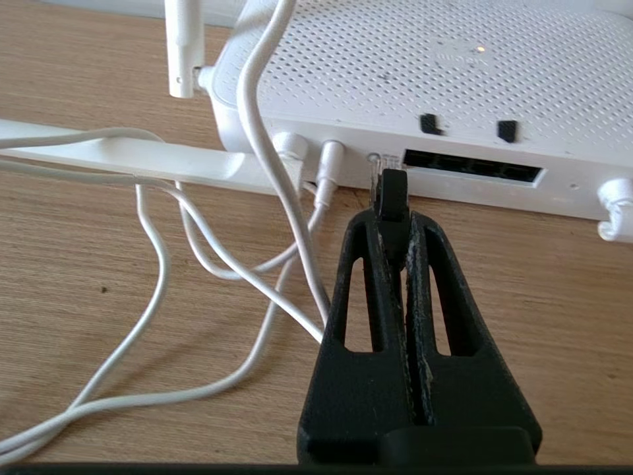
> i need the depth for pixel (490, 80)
The camera is 18.3 centimeters from pixel (490, 80).
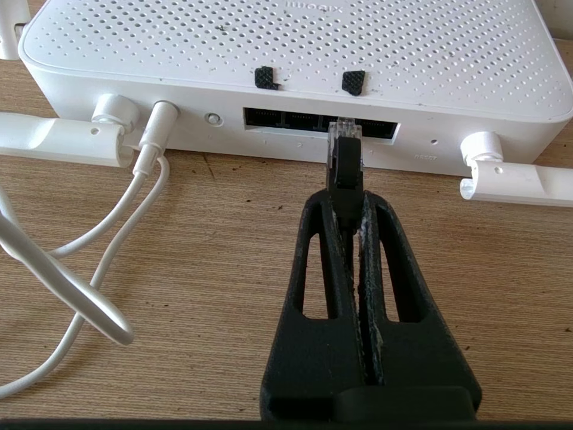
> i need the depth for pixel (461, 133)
The camera is 14.4 centimeters from pixel (461, 133).
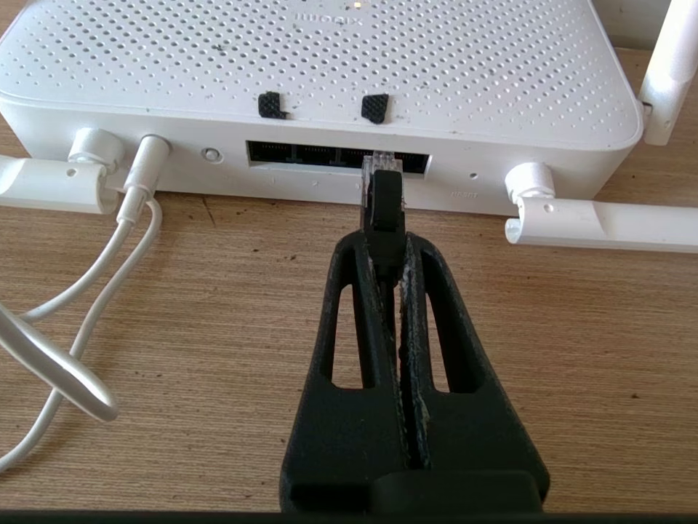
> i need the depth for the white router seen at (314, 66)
The camera is 15.5 centimeters from the white router seen at (314, 66).
